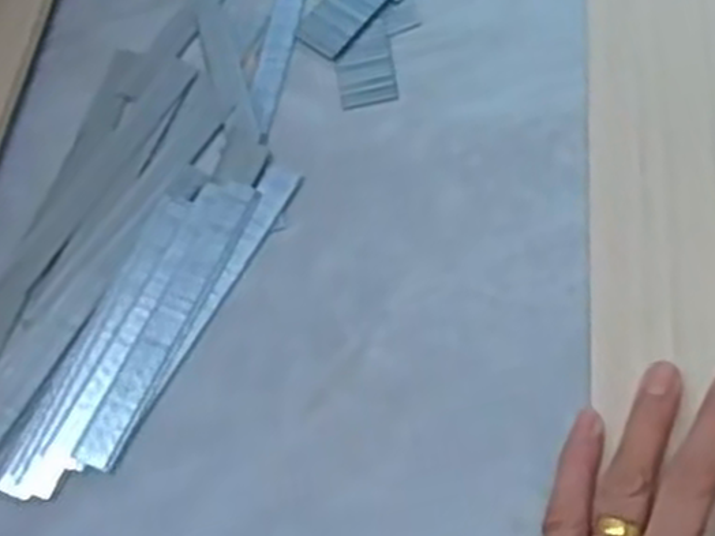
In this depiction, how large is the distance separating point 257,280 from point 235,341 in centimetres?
2.5

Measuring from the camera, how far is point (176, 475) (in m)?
0.408

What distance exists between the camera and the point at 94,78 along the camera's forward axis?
483 millimetres

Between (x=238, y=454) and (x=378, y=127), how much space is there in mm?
140

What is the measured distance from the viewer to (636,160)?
0.412 meters

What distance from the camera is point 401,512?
1.274ft

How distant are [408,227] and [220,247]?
0.244 feet

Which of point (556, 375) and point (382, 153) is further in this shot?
point (382, 153)

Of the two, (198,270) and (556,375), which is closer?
(556,375)

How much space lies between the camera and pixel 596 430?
371mm

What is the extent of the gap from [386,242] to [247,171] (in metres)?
0.067

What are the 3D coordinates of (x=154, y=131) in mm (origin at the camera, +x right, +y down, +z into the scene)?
(-85, -59, 465)

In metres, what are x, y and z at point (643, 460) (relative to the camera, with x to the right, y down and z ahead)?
(0.095, 0.064, 0.350)

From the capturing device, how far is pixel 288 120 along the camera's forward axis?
17.91 inches

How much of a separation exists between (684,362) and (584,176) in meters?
0.086

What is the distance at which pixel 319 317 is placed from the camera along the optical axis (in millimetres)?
420

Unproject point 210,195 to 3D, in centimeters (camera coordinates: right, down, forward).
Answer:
(-5.8, -3.0, 44.3)

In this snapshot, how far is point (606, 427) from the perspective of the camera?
0.374m

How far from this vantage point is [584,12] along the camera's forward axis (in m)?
0.442

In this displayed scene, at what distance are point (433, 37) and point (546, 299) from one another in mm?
132
